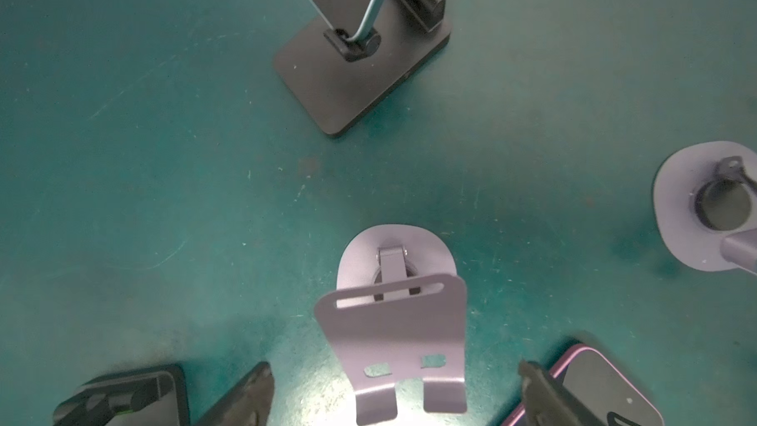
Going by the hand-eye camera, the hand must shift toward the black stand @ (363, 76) up.
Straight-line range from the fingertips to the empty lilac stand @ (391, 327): twenty-four millimetres.
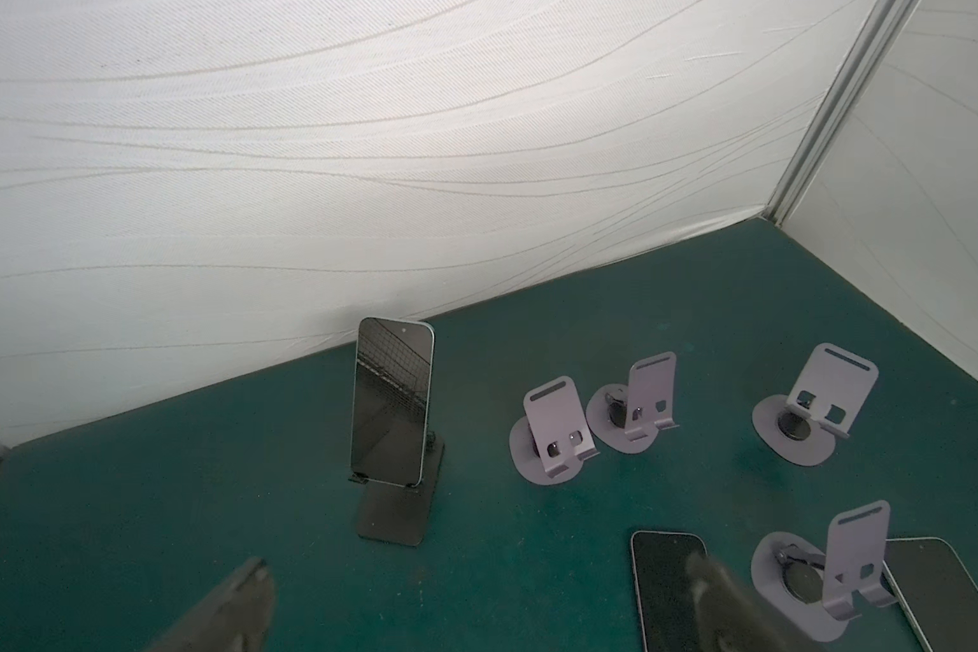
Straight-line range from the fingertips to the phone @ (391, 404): three hundred nine millimetres.
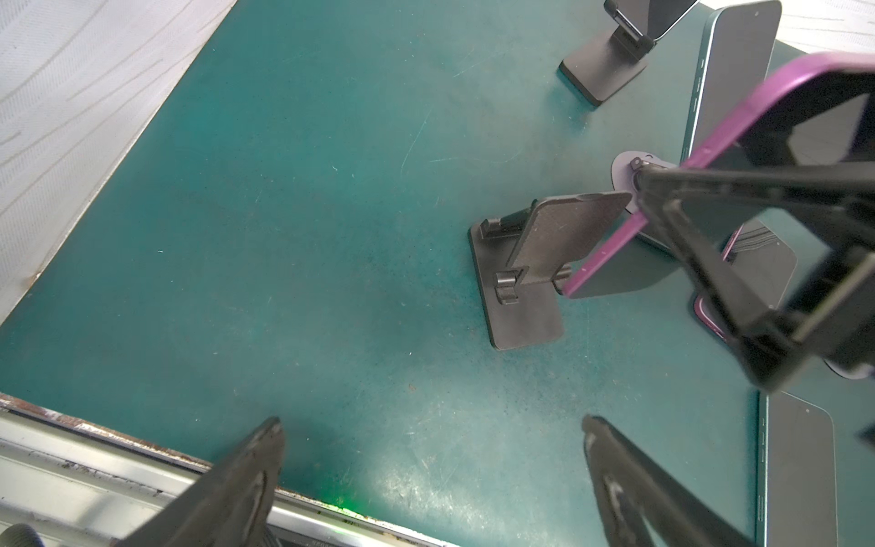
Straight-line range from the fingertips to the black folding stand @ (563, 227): one hundred fifty-four millimetres.
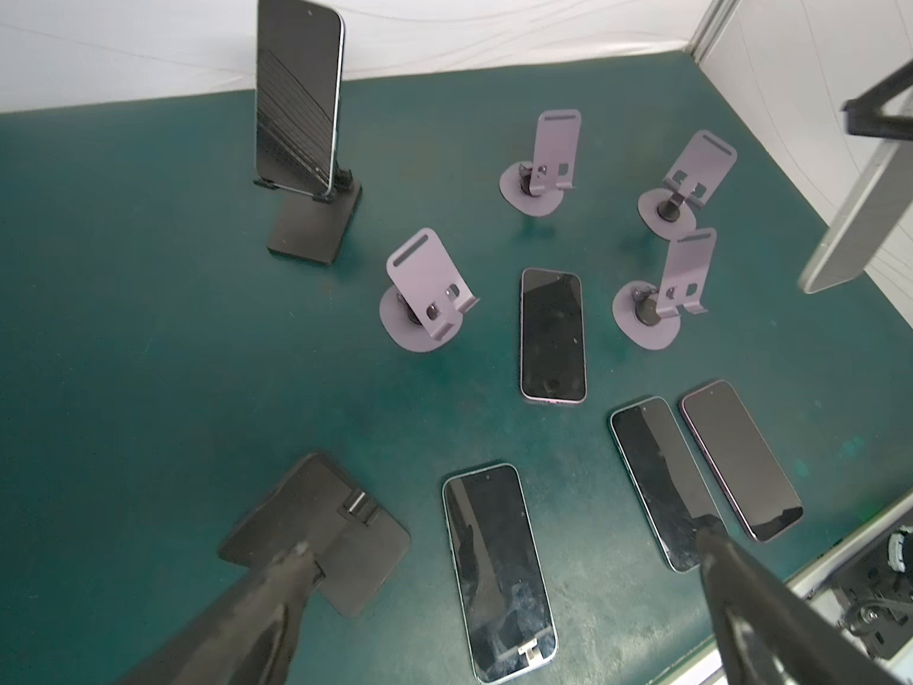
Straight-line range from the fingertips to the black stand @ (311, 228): four hundred thirty-three millimetres.
